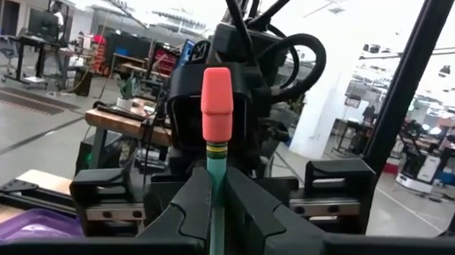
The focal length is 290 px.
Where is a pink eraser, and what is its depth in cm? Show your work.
Location: (216, 86)
Opposite edges: (216, 68), (216, 142)
Size in the image = 142 - 68 = 74 px
Actual size ~ 2.4 cm
Depth = focal length * actual size / size in the image = 290 * 2.4 / 74 = 9.4 cm
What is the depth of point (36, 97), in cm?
486.3
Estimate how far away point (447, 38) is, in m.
3.851
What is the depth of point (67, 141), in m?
3.407
